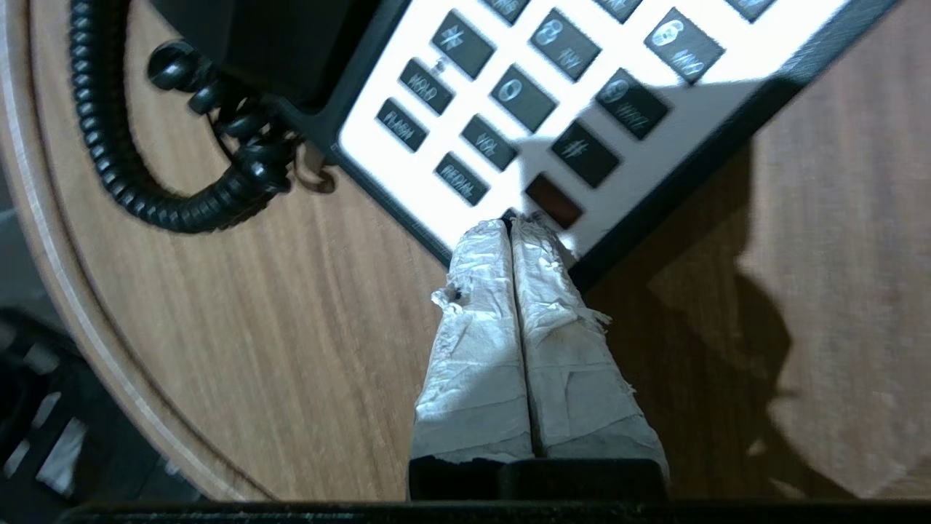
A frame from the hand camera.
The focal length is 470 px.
Lengthwise, the keypad seen at (557,38) comes in at around 1.4cm.
